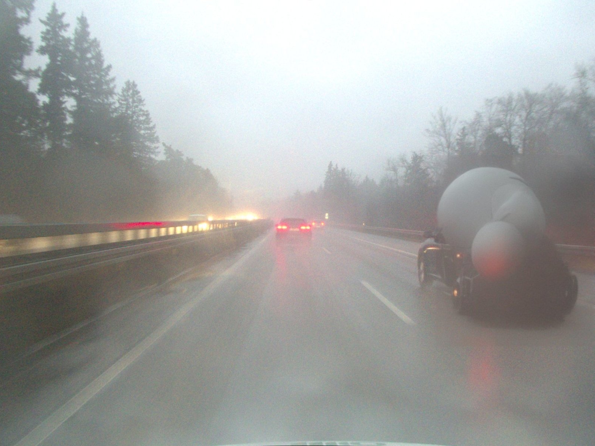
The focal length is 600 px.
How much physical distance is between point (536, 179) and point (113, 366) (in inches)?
261

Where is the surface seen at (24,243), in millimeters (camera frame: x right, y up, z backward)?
(-4070, -294, -9035)

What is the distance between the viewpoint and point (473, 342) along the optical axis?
9.17 meters

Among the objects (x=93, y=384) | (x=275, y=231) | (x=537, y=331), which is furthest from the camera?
(x=275, y=231)

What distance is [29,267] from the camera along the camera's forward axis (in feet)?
29.4

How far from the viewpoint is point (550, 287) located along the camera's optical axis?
916 centimetres

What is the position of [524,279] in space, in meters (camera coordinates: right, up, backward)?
(3.50, -0.82, -9.19)

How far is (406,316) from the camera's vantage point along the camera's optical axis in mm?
9699

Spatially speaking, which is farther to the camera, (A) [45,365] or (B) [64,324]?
(B) [64,324]

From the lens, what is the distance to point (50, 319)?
7.51m

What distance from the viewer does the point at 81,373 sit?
6.06 meters

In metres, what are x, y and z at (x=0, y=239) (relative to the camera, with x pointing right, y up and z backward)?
(-3.80, -0.20, -7.76)

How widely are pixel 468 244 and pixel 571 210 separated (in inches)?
64.7

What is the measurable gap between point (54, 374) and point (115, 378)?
34.5 inches

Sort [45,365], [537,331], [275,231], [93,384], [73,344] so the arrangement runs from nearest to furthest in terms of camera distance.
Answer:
[93,384] → [45,365] → [73,344] → [537,331] → [275,231]

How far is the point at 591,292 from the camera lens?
362 inches

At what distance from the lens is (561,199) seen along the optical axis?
9154mm

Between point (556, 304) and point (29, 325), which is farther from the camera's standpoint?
point (556, 304)

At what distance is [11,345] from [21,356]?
9.3 inches

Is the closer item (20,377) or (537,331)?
(20,377)

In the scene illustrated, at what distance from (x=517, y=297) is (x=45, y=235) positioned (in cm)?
729

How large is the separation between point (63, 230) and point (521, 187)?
739 centimetres

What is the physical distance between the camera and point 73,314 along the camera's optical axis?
7.61m
